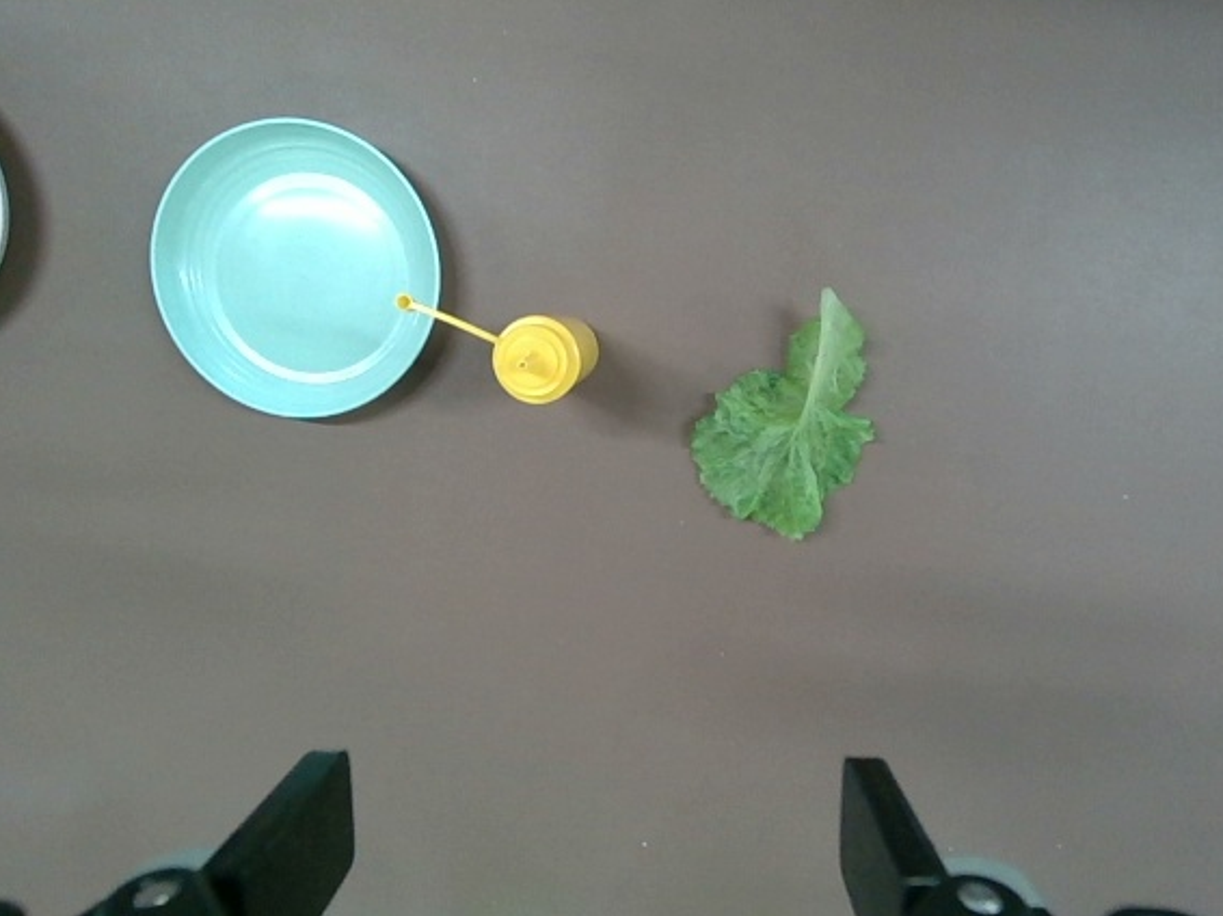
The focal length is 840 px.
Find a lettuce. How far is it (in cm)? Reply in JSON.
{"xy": [783, 430], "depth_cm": 58.6}
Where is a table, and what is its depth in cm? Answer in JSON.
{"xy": [590, 817], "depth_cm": 65.7}
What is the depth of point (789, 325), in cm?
58.9
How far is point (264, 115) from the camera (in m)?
0.57
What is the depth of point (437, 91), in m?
0.57
